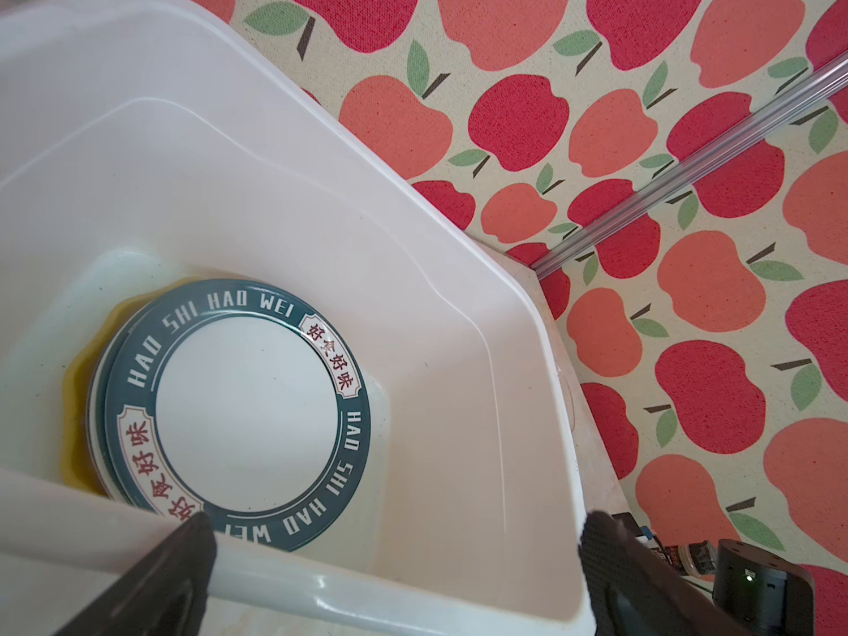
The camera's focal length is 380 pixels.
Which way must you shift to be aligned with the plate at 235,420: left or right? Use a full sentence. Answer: To reach the plate at 235,420, the hand has to go left.
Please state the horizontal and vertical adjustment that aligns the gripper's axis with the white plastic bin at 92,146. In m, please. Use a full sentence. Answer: To line the gripper up with the white plastic bin at 92,146 in its own frame, it should move 0.155 m to the left and 0.072 m up.
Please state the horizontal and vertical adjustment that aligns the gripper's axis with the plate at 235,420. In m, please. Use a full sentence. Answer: The in-plane displacement from the gripper axis to the plate at 235,420 amounts to 0.112 m to the left and 0.090 m down.
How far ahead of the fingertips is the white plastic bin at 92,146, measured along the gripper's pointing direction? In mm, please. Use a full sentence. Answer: In the gripper's forward direction, the gap from the tips to the white plastic bin at 92,146 measures 144 mm.
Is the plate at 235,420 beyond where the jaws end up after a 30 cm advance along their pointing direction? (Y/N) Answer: N
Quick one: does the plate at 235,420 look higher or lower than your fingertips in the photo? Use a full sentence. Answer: The plate at 235,420 is higher in the photo.
